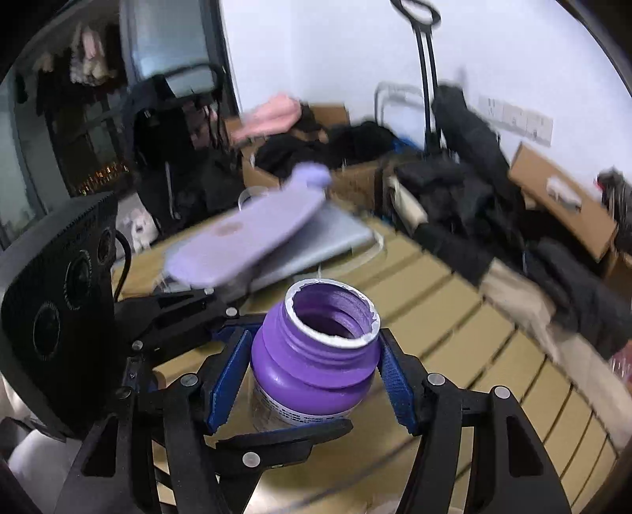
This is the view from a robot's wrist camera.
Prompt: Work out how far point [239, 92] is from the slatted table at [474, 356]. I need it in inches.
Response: 66.1 inches

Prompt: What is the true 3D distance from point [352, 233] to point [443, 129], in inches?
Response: 16.7 inches

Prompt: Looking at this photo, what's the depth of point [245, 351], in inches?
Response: 4.3 inches

